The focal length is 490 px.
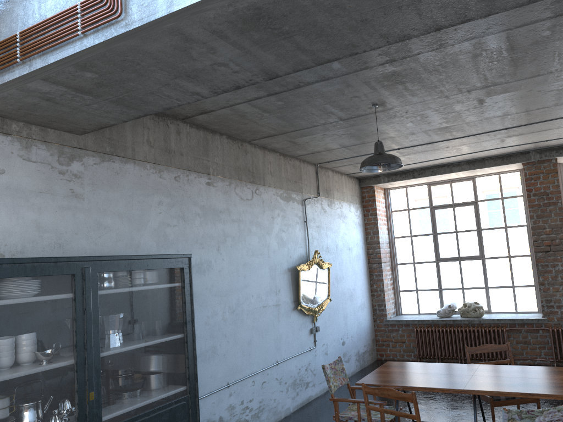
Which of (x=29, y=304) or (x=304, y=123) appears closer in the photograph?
(x=29, y=304)

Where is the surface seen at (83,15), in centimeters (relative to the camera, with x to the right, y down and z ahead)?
(-112, -111, 276)

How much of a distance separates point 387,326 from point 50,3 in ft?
29.4

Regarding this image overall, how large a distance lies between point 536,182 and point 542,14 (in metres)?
6.02

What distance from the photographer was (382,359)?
10.3m

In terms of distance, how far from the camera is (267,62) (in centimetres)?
315

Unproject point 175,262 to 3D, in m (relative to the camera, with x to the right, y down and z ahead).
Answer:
(-0.97, 0.47, 4.45)

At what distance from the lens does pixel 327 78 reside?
187 inches

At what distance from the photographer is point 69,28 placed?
2807 mm

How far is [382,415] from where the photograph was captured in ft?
16.3

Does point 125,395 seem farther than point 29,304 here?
Yes

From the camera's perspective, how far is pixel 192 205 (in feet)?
18.6

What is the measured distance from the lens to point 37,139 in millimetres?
4041

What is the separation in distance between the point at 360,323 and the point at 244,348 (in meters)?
4.12

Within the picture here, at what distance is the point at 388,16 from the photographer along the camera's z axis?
266 centimetres

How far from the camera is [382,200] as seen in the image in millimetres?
10960

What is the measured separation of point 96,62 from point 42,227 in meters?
1.68

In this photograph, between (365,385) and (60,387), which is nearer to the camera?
(60,387)

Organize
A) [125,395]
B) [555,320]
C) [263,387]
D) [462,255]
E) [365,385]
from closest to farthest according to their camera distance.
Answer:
1. [125,395]
2. [365,385]
3. [263,387]
4. [555,320]
5. [462,255]

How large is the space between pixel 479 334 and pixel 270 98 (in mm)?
6554

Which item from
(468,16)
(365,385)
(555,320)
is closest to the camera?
(468,16)

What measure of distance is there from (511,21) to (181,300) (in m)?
3.65

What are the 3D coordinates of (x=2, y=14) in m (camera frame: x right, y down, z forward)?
(-1.84, -1.30, 3.21)
